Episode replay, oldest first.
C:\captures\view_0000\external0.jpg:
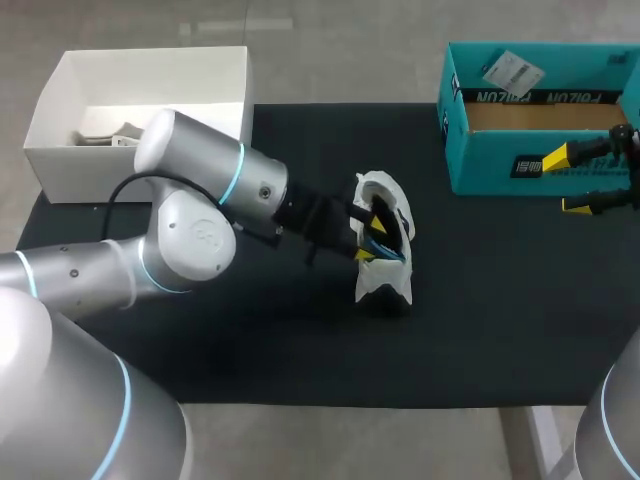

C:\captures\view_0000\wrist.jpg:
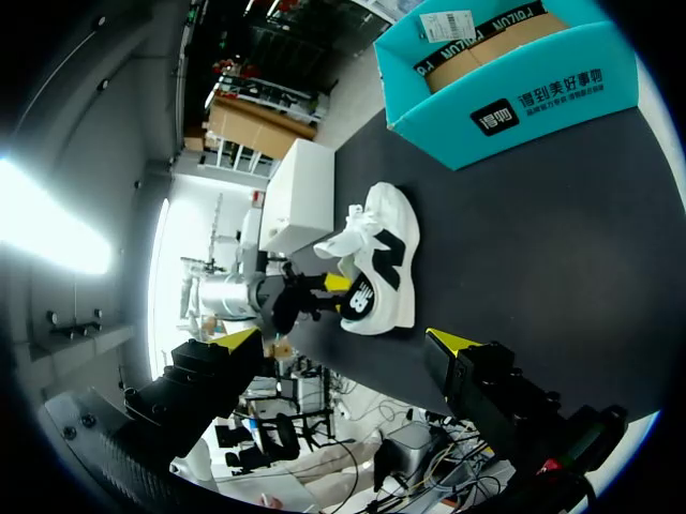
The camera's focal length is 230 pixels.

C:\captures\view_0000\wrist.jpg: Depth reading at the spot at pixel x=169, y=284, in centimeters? 354.5 cm
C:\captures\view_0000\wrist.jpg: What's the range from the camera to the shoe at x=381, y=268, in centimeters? 36.4 cm
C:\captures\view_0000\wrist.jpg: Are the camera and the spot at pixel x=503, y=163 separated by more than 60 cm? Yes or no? no
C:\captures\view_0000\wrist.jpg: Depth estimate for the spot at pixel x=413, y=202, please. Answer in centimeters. 41.9 cm
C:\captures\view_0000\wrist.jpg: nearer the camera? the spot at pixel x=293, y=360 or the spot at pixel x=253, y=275 the spot at pixel x=253, y=275
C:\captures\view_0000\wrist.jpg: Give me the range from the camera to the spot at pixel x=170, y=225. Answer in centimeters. 372.5 cm
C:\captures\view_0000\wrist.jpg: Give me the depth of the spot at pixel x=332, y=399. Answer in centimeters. 181.1 cm
